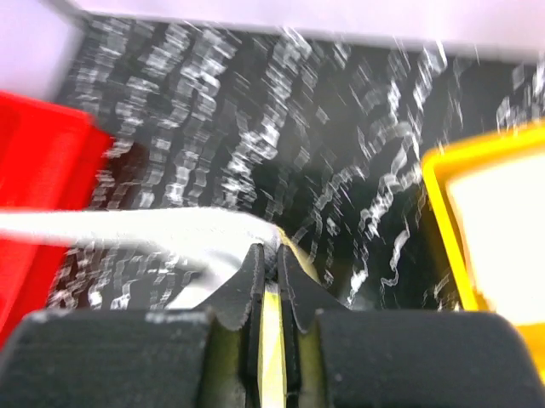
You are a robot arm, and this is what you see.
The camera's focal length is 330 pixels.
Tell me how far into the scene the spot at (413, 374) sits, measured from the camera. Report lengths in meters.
Approx. 0.030 meters
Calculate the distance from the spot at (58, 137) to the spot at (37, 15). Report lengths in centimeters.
Approx. 26.7 centimeters
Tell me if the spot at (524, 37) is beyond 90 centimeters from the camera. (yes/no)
No
